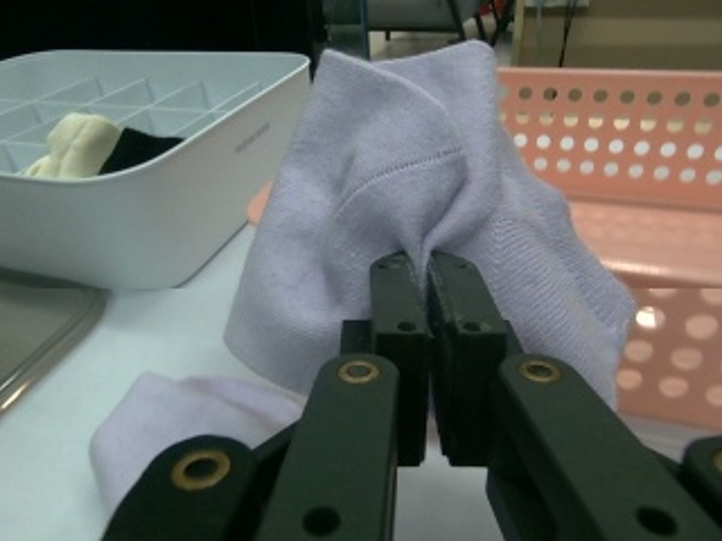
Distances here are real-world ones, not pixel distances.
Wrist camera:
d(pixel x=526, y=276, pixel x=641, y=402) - 0.105 metres
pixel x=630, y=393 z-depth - 0.171 metres
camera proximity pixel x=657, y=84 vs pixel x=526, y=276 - pixel x=526, y=276
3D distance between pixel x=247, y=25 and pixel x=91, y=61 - 1.024 metres
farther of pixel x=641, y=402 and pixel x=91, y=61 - pixel x=91, y=61
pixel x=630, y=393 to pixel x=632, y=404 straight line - 0.006 metres
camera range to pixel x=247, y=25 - 1.385 metres
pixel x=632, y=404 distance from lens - 0.174 metres
